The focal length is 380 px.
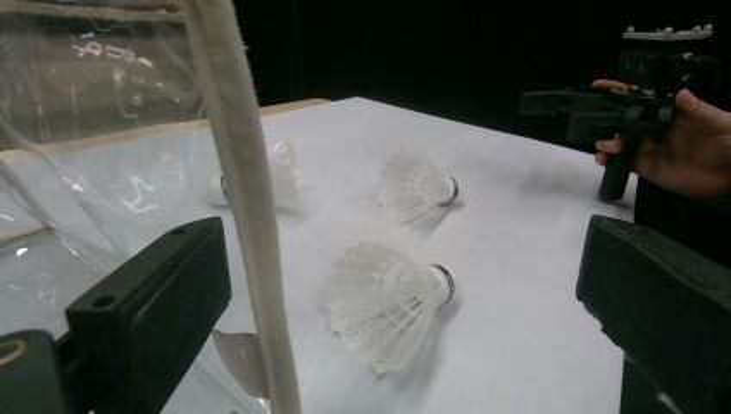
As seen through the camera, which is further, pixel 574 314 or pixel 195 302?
pixel 574 314

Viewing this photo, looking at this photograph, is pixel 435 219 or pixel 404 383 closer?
pixel 404 383

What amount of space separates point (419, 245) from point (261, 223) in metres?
0.21

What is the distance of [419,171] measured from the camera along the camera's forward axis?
341 millimetres

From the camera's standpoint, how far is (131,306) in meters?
0.06

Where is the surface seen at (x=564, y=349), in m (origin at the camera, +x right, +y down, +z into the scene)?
(0.115, 0.082, 0.216)

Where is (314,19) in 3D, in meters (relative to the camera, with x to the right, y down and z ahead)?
(-0.166, -0.602, 1.197)

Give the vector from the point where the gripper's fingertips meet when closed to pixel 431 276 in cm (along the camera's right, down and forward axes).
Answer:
(2.9, 3.4, 10.9)

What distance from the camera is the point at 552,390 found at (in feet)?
0.62

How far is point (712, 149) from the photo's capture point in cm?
34.1

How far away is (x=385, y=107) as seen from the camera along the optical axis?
69.4 cm

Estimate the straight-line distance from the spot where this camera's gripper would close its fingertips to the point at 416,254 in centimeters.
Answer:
18.0

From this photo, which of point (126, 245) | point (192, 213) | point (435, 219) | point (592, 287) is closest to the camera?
point (592, 287)

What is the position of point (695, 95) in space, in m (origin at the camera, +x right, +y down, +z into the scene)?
(0.318, -0.108, 0.359)

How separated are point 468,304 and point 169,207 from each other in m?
0.25

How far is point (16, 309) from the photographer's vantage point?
199 millimetres

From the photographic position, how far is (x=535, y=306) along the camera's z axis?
0.814 ft

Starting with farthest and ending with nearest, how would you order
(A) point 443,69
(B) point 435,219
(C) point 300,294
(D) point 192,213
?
(A) point 443,69 > (B) point 435,219 > (D) point 192,213 > (C) point 300,294

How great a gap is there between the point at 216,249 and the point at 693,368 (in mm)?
91

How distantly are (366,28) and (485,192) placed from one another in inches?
32.17

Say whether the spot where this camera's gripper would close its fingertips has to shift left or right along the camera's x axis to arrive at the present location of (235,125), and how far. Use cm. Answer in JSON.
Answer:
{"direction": "left", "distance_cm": 4.0}

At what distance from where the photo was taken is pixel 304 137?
1.659 ft

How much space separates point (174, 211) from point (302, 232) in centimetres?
10.7

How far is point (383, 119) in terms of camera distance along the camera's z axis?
0.62 m

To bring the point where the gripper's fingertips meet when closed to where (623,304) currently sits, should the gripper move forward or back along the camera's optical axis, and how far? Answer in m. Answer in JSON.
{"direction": "back", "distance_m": 0.038}

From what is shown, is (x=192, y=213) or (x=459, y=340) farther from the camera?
(x=192, y=213)
